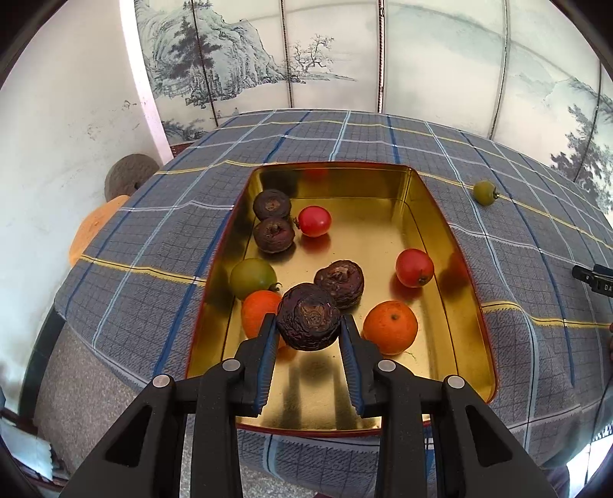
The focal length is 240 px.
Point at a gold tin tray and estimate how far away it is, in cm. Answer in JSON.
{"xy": [384, 211], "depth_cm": 25.1}
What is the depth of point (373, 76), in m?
0.692
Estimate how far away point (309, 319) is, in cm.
10.9
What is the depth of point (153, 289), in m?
0.204
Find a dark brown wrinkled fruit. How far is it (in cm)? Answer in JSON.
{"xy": [307, 313], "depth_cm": 11.1}
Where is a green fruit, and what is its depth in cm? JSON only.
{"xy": [252, 275], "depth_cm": 16.7}
